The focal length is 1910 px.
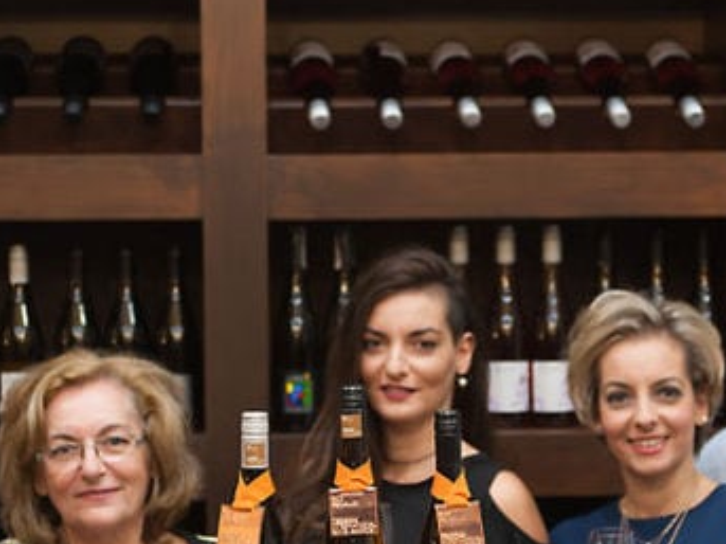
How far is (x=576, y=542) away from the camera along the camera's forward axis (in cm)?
269

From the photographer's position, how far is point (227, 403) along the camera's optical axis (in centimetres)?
355

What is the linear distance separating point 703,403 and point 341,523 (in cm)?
86

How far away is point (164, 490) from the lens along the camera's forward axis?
260 centimetres

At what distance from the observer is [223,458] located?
354 centimetres

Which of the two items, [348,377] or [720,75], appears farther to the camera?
[720,75]

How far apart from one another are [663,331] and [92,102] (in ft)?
4.71

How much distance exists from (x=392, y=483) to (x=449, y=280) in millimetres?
323

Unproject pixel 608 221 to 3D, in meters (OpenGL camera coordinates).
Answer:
(0.50, 0.10, -3.89)

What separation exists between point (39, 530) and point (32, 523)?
14 mm

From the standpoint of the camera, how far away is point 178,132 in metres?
3.70

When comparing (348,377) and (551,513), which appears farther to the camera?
(551,513)

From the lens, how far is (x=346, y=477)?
6.54 feet

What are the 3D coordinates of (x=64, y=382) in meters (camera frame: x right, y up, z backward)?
(-0.41, -0.15, -2.60)

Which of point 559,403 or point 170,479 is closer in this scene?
point 170,479

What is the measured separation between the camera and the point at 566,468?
358 centimetres

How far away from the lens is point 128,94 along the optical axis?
383 cm

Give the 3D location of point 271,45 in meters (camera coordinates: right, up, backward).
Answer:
(-0.19, 0.46, -3.91)

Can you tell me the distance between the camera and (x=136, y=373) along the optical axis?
265 cm

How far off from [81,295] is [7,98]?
0.44 metres

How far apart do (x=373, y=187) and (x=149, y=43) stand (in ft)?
1.89

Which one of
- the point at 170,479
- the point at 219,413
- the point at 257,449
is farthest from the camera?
the point at 219,413

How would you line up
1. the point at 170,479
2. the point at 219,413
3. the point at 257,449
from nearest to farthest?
the point at 257,449 → the point at 170,479 → the point at 219,413
